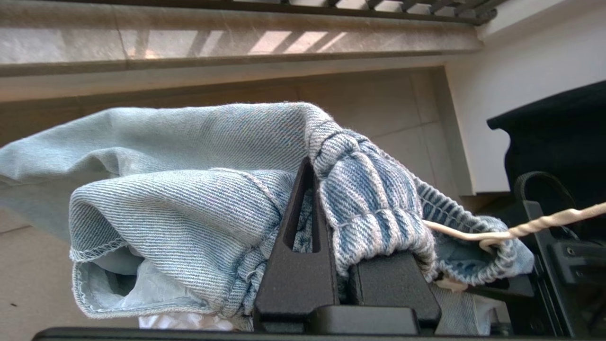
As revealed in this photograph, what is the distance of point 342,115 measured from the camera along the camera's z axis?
4.347 feet

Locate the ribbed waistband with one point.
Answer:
(369, 198)

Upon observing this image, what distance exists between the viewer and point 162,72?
692 mm
